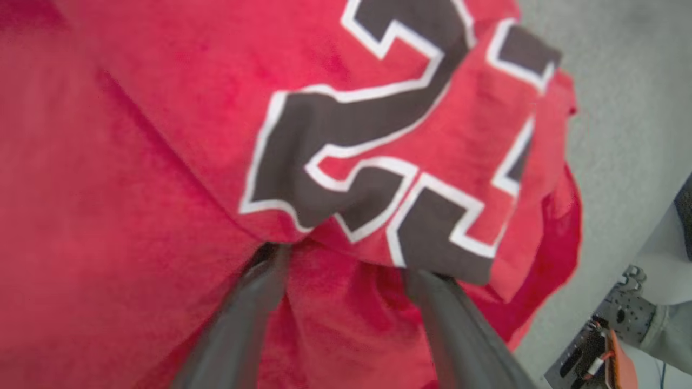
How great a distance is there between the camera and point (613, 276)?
17.8 cm

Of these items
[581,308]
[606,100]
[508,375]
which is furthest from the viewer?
[581,308]

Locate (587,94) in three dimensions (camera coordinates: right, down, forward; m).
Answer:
(0.142, -0.054, 0.147)

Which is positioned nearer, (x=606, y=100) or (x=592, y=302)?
(x=606, y=100)

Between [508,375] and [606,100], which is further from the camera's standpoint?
[606,100]

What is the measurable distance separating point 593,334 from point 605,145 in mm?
465

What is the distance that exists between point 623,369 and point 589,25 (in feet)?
1.757

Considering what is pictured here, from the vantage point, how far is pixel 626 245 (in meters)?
0.174

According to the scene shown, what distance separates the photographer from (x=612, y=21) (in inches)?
6.08

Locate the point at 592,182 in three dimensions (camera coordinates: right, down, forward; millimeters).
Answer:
(149, -3, 153)

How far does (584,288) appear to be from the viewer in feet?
0.552

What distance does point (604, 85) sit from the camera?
0.152 m

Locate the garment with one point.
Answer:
[161, 161]

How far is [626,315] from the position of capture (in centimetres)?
40.4

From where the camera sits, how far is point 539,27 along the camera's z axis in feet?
0.445

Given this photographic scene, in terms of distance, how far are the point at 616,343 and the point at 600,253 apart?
411 millimetres

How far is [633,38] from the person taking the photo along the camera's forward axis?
6.37 inches

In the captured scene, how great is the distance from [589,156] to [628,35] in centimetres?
9.3
